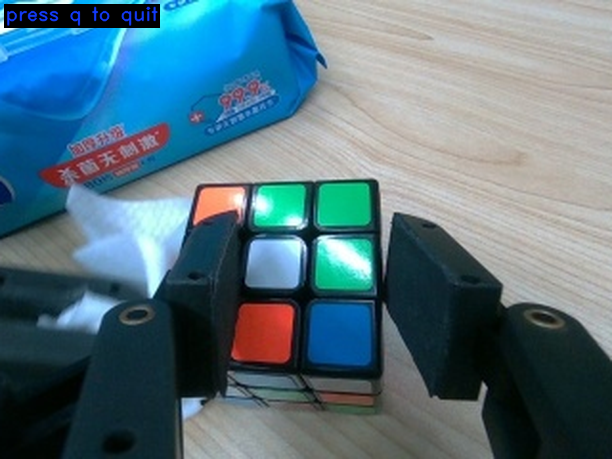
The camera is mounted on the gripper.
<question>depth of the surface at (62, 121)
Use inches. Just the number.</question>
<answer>6.4</answer>
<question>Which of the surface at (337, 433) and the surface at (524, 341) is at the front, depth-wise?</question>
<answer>surface at (524, 341)</answer>
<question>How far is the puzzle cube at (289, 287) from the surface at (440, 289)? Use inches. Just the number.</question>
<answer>1.3</answer>
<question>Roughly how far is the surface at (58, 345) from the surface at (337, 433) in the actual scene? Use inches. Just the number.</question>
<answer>3.8</answer>
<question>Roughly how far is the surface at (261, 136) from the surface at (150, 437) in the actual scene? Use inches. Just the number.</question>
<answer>7.2</answer>
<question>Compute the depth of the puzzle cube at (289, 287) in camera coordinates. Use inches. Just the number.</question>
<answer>3.6</answer>
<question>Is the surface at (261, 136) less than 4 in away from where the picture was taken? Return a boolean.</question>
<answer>false</answer>
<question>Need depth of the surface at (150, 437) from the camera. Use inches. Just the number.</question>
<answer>1.8</answer>
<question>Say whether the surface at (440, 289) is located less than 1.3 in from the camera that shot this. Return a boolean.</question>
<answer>false</answer>
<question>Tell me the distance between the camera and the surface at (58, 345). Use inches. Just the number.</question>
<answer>3.0</answer>
